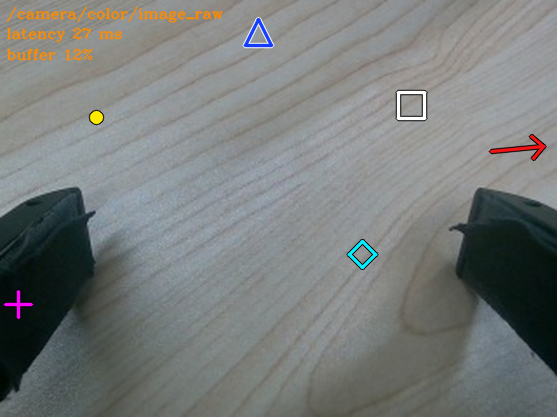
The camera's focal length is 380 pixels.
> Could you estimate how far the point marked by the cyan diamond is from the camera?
4.0 inches.
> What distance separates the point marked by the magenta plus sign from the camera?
2.3 inches.
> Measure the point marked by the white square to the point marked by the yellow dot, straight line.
3.8 inches.
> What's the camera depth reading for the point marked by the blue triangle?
5.0 inches.
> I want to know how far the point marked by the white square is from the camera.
4.7 inches.
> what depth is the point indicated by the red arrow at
4.7 inches.
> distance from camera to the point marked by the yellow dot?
4.3 inches.
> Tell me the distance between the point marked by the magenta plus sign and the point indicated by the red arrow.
5.5 inches.
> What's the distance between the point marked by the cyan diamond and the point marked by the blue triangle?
3.2 inches.
